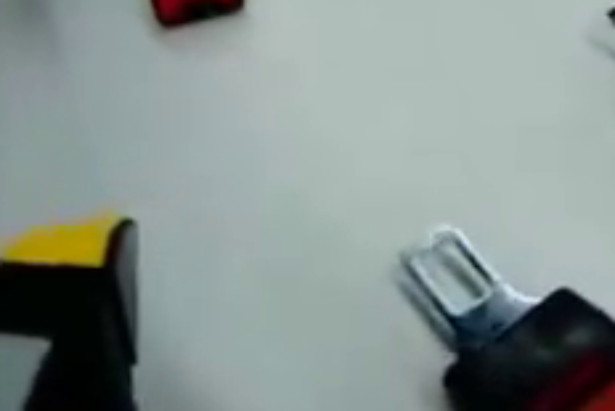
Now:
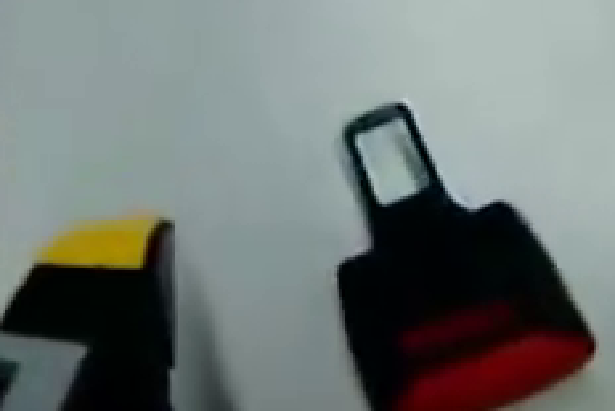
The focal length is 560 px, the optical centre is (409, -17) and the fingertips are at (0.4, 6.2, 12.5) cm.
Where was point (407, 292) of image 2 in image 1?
[514, 371]
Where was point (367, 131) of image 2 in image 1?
[421, 256]
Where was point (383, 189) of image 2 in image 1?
[451, 302]
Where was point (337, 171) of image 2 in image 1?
[397, 294]
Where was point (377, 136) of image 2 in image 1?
[431, 259]
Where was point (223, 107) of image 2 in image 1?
[265, 257]
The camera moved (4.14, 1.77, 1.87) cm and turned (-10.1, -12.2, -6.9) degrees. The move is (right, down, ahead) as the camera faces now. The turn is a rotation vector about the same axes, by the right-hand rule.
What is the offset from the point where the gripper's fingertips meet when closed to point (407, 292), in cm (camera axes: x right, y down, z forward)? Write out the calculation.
Same point in image 1: (514, 371)
Lens distortion: large, but it has little effect on this depth
Corrected for the turn = (514, 371) rotated by (10.1, 12.2, 6.9) degrees = (586, 271)
Parallax in x = 586 - 407 = 179 px
Pixels from centre = 586 - 409 = 177 px
Depth = (focal length * move right - pixels from centre * move ahead) / parallax = (560 * 4.14 - 177 * 1.87) / 179 = (2318.4 - 330.99) / 179 = 1987.41 / 179 = 11.1 cm
Right of the camera ≈ 0.0 cm
Down from the camera ≈ 6.9 cm
From the fingertips = (right, down, depth) - fingertips = (0.0, 6.9, 11.1) - (0.4, 6.2, 12.5) = (-0.4, 0.7, -1.4) cm
Is that point where the fingertips would close? yes
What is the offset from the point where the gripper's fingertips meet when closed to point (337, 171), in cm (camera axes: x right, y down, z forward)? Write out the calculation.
Same point in image 1: (397, 294)
Lens distortion: large, but it has little effect on this depth
Corrected for the turn = (397, 294) rotated by (10.1, 12.2, 6.9) degrees = (484, 181)
Parallax in x = 484 - 337 = 147 px
Pixels from centre = 484 - 409 = 75 px
Depth = (focal length * move right - pixels from centre * move ahead) / parallax = (560 * 4.14 - 75 * 1.87) / 147 = (2318.4 - 140.25) / 147 = 2178.15 / 147 = 14.8 cm
Right of the camera ≈ -2.0 cm
Down from the camera ≈ 5.2 cm
From the fingertips = (right, down, depth) - fingertips = (-2.0, 5.2, 14.8) - (0.4, 6.2, 12.5) = (-2.4, -1.0, 2.3) cm
Is that point where the fingertips would close? no
